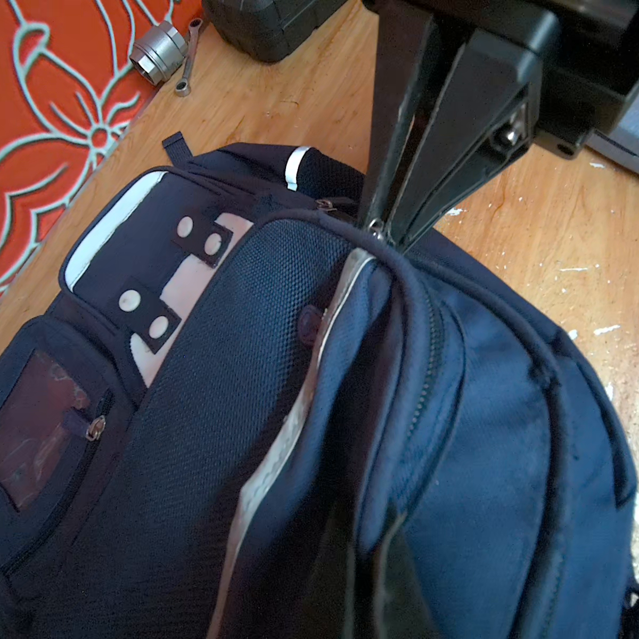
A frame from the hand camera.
the steel socket at pixel (x=158, y=52) tip-to-tip length (cm): 6.8
sensor-to-steel socket at pixel (x=158, y=52) distance (cm): 44.4
